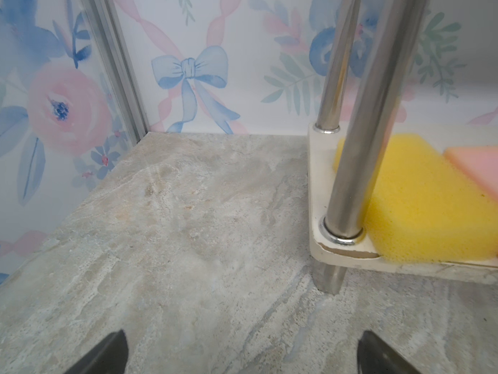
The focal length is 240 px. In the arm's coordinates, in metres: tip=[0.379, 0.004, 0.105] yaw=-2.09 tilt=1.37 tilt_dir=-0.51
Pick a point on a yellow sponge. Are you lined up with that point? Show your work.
Yellow sponge: at (434, 219)
Spot straight below the gripper: below the picture
Offset right in the picture ≈ 0.111 m
Offset up in the picture ≈ 0.059 m
Picture right, in the arm's axes = (cos(yaw), sin(yaw)) = (cos(-2.09), sin(-2.09)) = (-0.496, -0.868)
Picture up, in the arm's axes = (-sin(yaw), cos(yaw)) = (0.868, -0.496)
Move = offset right · picture right + offset up · picture up = 0.111 · (-0.496, -0.868) + 0.059 · (0.868, -0.496) = (-0.004, -0.126) m
Goal = tip + move = (0.379, 0.004) + (-0.004, -0.126) = (0.375, -0.122) m
Length of the move = √((-0.004)² + (-0.126)²) = 0.126 m
Lined up (within 0.02 m)? 0.126 ≥ 0.02, so no
